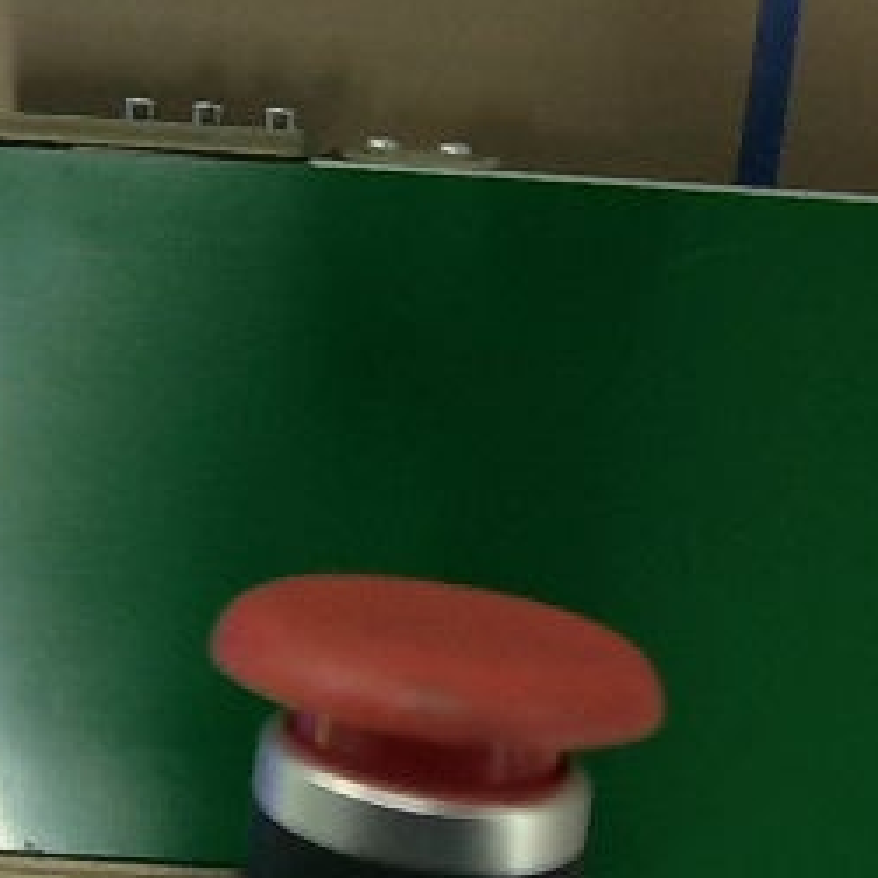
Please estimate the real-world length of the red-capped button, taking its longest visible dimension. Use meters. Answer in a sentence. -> The longest visible dimension of the red-capped button is 0.048 m.
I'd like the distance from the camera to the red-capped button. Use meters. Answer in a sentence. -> The red-capped button lies at roughly 0.162 m from the camera.
